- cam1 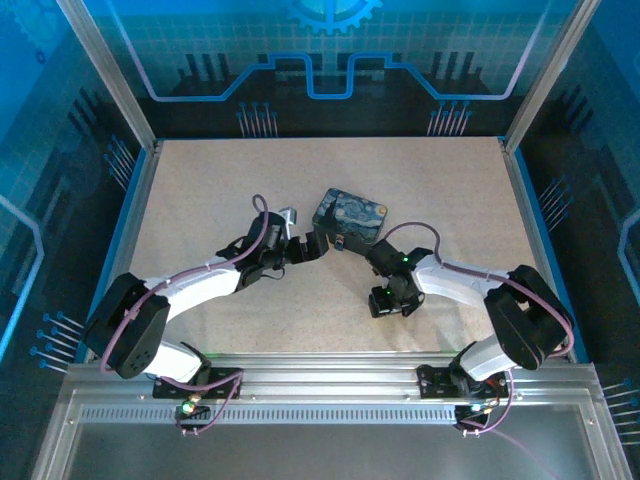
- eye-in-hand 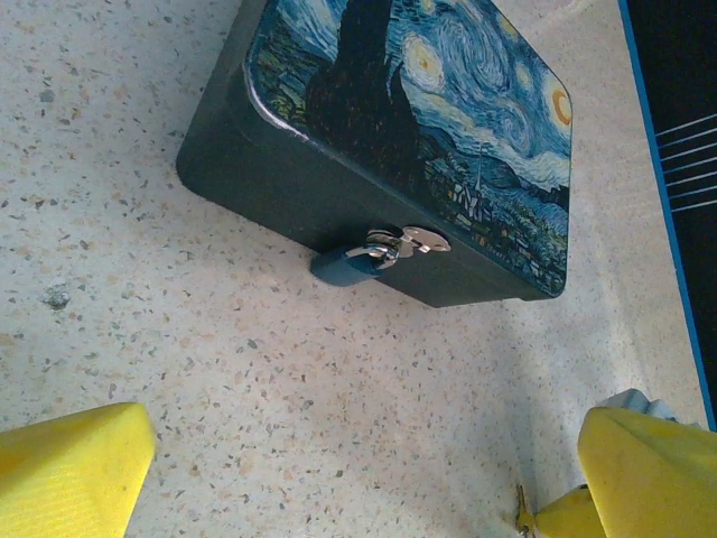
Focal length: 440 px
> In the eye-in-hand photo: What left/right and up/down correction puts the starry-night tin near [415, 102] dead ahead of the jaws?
0.7 inches to the right and 2.1 inches up, then it's aligned.
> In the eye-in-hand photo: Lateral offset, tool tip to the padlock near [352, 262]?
0.2 inches to the left to line up with the padlock near [352, 262].
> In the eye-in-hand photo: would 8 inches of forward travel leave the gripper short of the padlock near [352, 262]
no
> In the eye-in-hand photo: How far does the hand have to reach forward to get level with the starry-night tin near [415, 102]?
That'd be 4.1 inches.
